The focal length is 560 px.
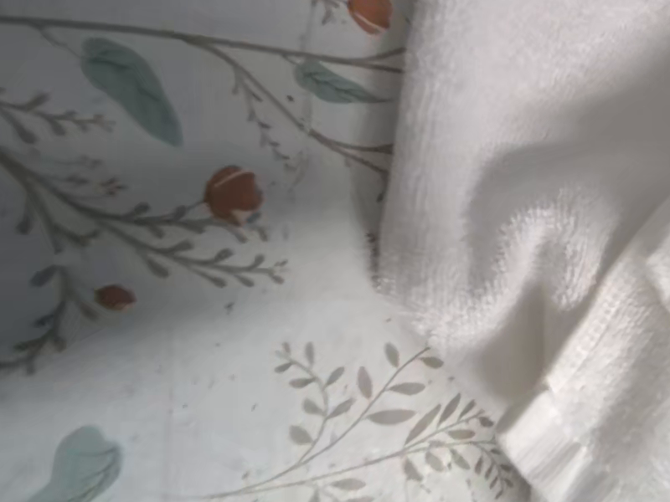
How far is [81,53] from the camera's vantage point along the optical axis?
0.130 metres

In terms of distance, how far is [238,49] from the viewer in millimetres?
136

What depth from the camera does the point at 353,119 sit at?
144 millimetres

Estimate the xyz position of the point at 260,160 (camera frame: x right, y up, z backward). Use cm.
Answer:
(-1.5, 2.0, -14.1)

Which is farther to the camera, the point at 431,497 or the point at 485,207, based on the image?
the point at 431,497

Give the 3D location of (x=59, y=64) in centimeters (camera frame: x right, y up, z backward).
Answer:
(-5.0, 3.4, -12.9)

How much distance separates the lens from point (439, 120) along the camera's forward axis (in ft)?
0.469

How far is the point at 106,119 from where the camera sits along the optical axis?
5.22 inches

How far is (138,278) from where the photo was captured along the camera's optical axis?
0.454 ft

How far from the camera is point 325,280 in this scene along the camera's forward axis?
14.8 centimetres

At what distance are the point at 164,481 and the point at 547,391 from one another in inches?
3.51

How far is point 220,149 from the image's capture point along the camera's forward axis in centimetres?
13.8

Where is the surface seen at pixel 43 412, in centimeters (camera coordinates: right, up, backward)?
(-5.5, -3.0, -13.8)

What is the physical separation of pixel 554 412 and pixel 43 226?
115mm

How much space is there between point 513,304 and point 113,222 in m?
0.090

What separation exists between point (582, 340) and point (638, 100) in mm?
73

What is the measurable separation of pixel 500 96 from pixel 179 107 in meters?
0.076

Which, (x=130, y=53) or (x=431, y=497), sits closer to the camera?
(x=130, y=53)

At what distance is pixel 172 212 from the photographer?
5.43 inches
